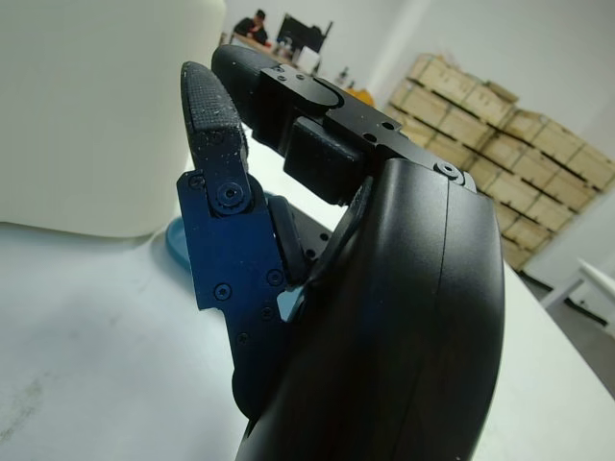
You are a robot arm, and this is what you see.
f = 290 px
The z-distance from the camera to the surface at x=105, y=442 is 124 mm.
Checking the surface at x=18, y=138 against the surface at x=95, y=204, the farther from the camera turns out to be the surface at x=95, y=204.
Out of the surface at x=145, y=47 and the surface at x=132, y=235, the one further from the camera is the surface at x=132, y=235.
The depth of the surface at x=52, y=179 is 167 mm.
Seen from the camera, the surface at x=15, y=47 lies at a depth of 124 mm.
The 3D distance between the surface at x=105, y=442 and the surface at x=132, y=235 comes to 130 mm.
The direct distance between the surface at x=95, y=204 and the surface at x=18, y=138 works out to 52 mm.
